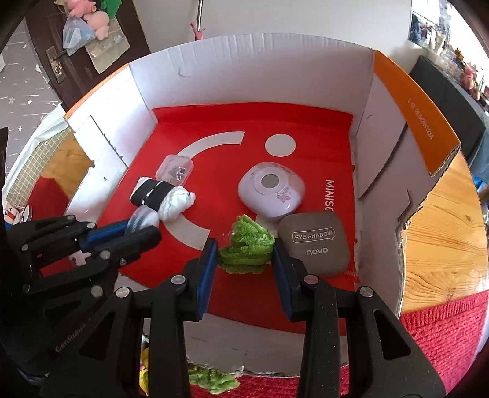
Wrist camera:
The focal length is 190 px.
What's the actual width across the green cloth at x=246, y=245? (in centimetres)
around 2.7 centimeters
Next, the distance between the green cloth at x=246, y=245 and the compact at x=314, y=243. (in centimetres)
around 4.6 centimeters
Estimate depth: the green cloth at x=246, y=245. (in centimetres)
around 10.7 centimeters
